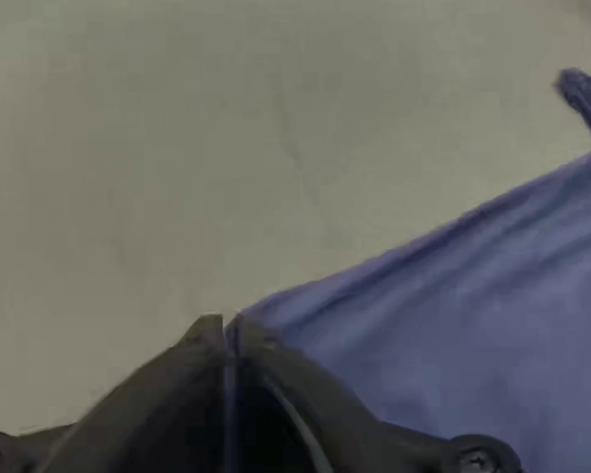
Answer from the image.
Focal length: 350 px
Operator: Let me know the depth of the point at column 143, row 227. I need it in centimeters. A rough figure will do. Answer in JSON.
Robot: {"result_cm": 19}
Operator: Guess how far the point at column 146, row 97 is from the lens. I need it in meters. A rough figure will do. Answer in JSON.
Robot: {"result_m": 0.24}
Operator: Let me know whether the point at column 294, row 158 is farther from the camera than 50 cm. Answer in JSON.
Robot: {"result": false}
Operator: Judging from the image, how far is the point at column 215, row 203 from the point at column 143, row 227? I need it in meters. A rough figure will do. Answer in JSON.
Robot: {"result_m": 0.04}
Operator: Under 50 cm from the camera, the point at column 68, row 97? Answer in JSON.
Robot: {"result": true}
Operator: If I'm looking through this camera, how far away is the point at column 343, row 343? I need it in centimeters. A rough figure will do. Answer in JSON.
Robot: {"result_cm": 16}
